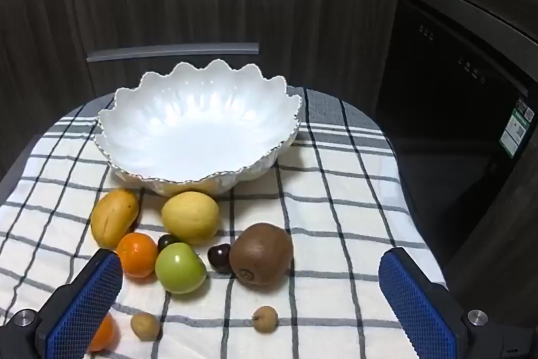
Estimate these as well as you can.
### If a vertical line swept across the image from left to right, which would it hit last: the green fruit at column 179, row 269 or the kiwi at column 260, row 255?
the kiwi

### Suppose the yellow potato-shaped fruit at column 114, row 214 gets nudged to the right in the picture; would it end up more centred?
yes

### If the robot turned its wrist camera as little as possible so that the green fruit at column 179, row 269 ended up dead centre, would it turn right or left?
left

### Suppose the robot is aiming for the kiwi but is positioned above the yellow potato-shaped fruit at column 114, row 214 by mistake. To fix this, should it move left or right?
right

